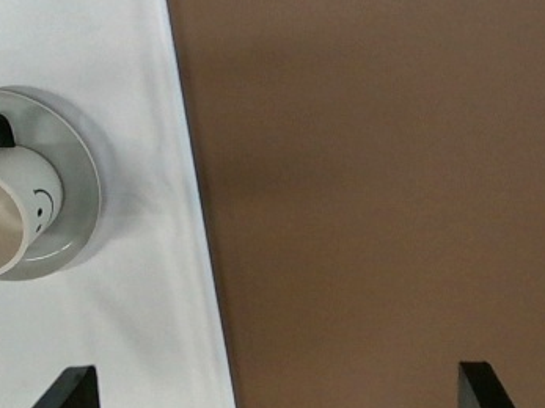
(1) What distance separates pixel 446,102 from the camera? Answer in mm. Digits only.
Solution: 524
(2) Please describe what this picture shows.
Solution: A white mug with a simple face drawn on it sits on a gray plate at the left edge, on a white surface, with dark gripper tips at the bottom of the view.
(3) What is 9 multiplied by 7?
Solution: It is 63
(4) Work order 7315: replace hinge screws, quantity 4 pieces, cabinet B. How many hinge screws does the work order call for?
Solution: The work order calls for 4 pieces.
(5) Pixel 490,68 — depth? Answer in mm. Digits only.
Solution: 510
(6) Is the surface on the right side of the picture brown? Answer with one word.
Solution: Yes
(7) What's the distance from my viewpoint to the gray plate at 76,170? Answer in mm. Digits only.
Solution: 569
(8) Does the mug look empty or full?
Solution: The mug looks empty.
